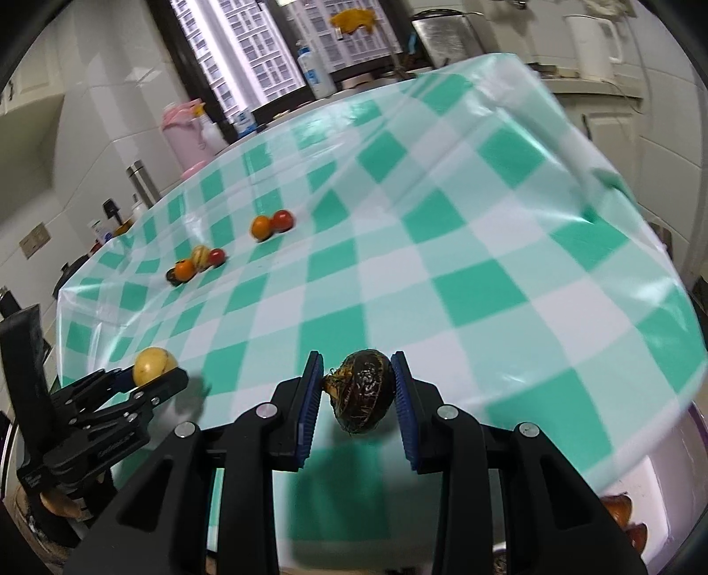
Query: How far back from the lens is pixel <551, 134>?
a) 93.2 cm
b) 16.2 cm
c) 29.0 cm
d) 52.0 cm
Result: b)
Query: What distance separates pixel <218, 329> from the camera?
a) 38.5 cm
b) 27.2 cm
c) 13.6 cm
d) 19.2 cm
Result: b)
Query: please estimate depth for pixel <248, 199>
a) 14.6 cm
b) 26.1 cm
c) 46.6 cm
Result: c)
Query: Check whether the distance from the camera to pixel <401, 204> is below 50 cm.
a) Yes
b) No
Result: a)
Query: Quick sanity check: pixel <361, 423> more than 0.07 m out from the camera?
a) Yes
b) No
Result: a)
